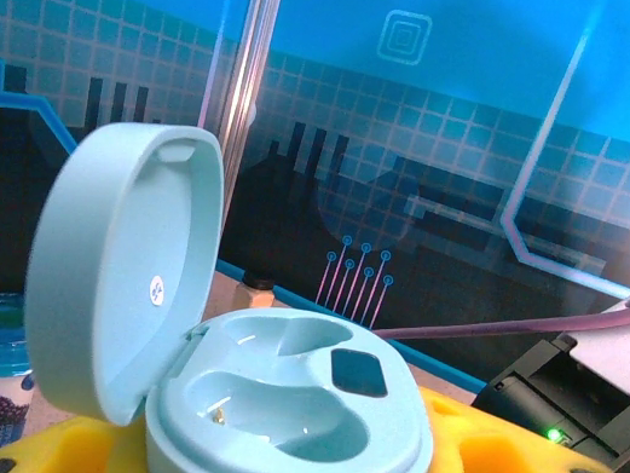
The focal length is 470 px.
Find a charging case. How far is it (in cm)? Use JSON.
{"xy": [287, 419], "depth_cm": 6.7}
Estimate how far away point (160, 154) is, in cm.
6.9
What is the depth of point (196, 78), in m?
0.774
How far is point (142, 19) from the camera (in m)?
0.639
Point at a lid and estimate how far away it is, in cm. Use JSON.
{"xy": [126, 249], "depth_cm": 6.8}
